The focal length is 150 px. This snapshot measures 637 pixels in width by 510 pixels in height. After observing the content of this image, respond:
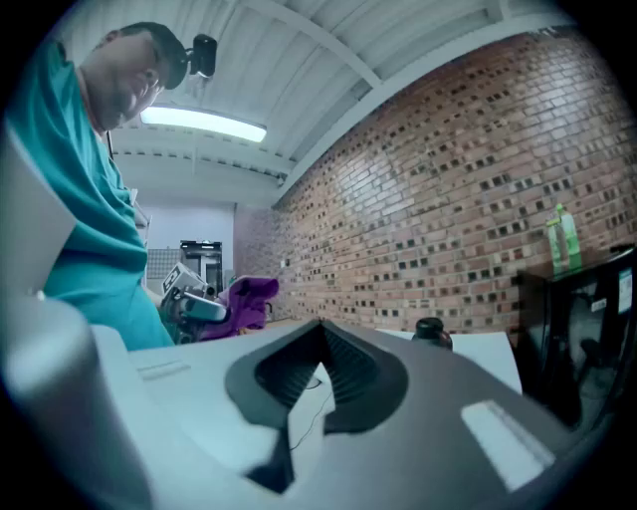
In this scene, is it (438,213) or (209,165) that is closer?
(438,213)

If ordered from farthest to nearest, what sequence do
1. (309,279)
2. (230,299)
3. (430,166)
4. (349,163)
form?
1. (309,279)
2. (349,163)
3. (430,166)
4. (230,299)

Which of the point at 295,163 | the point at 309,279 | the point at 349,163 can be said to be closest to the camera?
the point at 349,163

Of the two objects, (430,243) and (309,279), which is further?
(309,279)

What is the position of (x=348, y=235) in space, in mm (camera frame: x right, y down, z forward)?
(222, -109, 1202)

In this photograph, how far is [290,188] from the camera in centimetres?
205.4

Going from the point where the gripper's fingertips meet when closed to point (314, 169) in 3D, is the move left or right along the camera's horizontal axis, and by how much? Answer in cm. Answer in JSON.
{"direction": "left", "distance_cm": 7.9}

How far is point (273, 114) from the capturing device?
1.289 metres

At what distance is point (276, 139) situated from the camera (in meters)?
1.671

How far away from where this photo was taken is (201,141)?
132.0cm

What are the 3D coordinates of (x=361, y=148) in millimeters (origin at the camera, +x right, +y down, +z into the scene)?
(335, -832, 1092)

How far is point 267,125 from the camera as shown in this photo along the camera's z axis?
1.420 metres

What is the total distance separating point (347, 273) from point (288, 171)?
1804mm

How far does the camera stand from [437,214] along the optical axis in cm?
69.3

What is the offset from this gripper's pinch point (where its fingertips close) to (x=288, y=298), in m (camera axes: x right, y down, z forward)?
(-0.460, 0.638, 1.910)

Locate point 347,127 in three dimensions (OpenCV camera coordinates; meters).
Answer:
(0.251, -1.154, 1.194)

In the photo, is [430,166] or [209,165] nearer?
[430,166]

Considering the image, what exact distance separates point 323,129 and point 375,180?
1.231 meters

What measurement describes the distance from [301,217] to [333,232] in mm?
621

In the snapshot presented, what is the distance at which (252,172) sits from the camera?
84.16 inches

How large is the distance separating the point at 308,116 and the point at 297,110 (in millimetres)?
149

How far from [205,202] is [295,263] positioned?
4070mm

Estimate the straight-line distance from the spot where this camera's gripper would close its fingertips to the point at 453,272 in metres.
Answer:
0.863

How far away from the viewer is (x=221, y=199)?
6.822ft

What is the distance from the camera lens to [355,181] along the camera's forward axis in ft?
3.760

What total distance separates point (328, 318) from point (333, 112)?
2.222 metres

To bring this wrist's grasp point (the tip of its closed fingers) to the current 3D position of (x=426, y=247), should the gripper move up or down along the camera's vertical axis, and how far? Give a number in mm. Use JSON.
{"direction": "up", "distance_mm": 61}
